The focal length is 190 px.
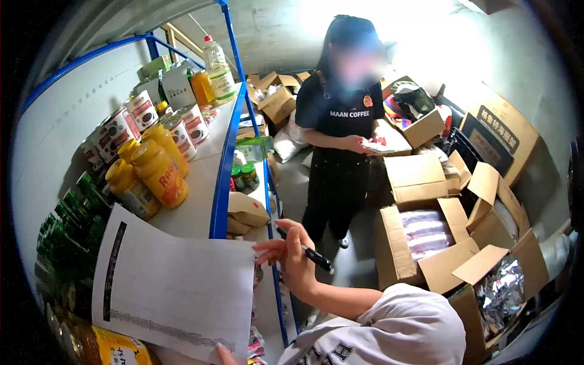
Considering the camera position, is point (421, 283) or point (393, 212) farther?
point (393, 212)

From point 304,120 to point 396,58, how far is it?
68.50 inches

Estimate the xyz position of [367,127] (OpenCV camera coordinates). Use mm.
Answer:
(309, -259, 771)

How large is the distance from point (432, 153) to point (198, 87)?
1519mm

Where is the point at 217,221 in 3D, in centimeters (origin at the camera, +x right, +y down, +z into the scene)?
(-15.2, 6.8, 32.8)

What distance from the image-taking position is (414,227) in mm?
946

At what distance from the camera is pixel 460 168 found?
3.528ft

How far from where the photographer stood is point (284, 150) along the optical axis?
2.219m

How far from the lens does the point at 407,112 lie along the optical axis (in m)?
1.337

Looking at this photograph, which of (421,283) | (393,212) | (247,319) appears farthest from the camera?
(393,212)

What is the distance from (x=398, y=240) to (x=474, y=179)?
0.701 m

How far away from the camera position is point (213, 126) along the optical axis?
0.574 metres

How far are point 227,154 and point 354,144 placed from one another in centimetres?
46.4

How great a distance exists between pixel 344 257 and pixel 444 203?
2.958ft

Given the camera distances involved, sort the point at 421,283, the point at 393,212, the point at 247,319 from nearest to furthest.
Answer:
the point at 247,319
the point at 421,283
the point at 393,212

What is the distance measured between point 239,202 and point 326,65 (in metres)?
0.707

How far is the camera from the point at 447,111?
3.951 ft

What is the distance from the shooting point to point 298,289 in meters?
0.252

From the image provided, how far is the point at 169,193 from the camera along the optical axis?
1.034ft

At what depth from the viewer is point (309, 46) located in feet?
5.842

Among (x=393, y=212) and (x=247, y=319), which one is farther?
(x=393, y=212)

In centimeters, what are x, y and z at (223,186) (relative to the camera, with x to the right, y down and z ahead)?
(-16.9, 0.4, 40.0)
